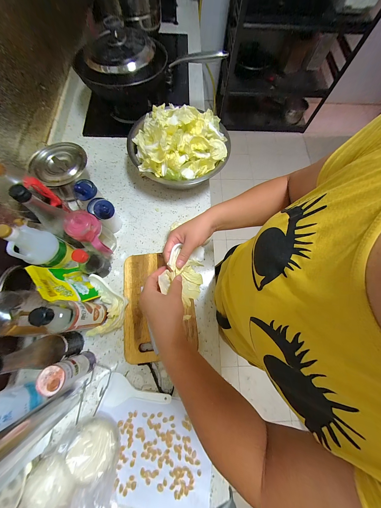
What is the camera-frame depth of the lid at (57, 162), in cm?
57.0
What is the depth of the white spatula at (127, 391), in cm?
45.5
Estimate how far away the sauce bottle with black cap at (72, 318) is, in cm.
41.4
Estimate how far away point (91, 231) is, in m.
0.475
